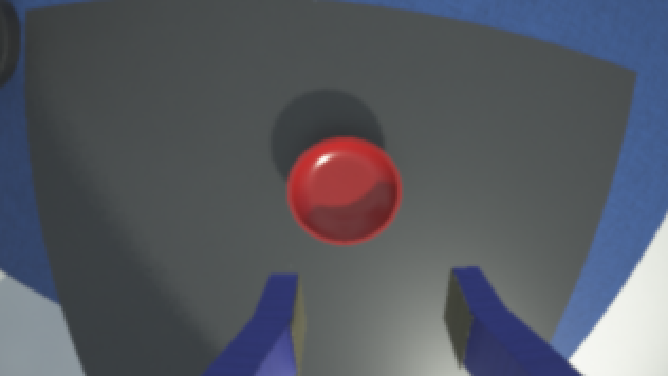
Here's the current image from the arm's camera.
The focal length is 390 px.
fingertips to the bowl located at <343, 191>: 16.0 cm
the spot at <284, 210> L/R of the fingertips: left
approach-axis distance from the fingertips to the spot at <284, 210>: 16.1 cm
the spot at <400, 286> offset from fingertips along pointing direction: 15.8 cm
the spot at <601, 284> approach depth from the fingertips: 15.8 cm
gripper lateral delta to the spot at <400, 286>: right by 3.9 cm
gripper-frame in-plane end effector move to the spot at <601, 284>: right by 25.3 cm; down by 12.7 cm
